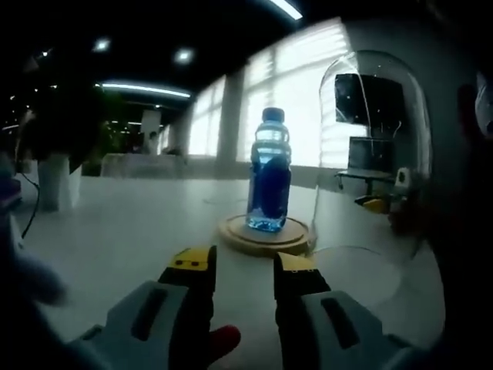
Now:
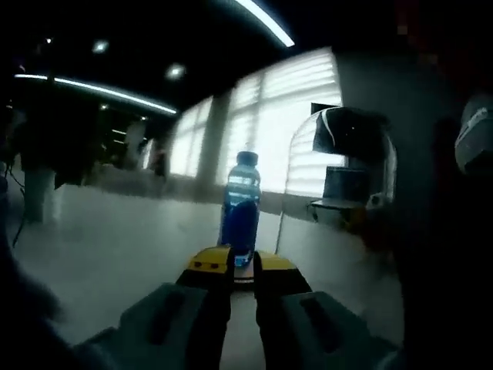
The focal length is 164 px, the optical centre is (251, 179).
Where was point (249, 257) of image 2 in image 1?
[282, 221]
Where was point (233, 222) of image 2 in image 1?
[264, 182]
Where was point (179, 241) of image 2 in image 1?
[205, 214]
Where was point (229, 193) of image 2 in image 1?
[258, 149]
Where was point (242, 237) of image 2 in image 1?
[274, 199]
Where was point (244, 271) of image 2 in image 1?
[276, 237]
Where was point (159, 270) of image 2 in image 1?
[183, 244]
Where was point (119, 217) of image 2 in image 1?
[140, 199]
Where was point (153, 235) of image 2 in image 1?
[176, 211]
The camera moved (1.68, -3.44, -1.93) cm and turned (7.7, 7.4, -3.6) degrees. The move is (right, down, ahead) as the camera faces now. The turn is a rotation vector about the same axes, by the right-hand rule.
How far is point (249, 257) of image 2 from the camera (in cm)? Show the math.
In image 1: (282, 221)
Lens distortion: too large to triangulate
Depth ≈ 28.3 cm
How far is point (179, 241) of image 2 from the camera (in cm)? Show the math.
In image 1: (205, 214)
Lens distortion: too large to triangulate
Depth ≈ 40.1 cm
